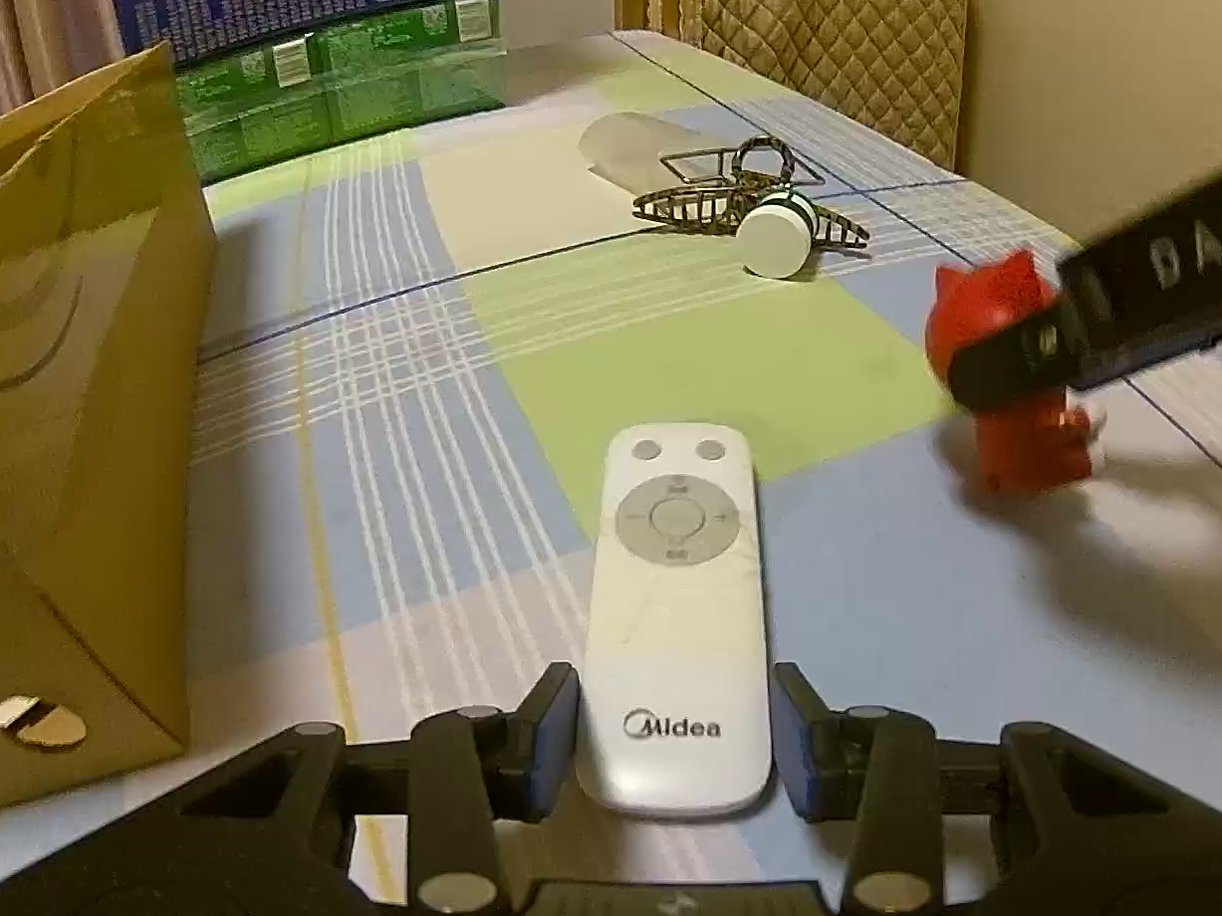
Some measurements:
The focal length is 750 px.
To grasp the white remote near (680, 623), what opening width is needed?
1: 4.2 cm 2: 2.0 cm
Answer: 1
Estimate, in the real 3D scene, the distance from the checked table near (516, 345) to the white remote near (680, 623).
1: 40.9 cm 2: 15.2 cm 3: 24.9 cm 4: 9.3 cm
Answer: 2
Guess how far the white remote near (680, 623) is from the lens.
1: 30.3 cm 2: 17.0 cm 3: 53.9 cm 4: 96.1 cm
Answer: 2
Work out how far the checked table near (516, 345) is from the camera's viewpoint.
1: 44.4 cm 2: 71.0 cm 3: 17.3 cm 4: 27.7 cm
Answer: 4
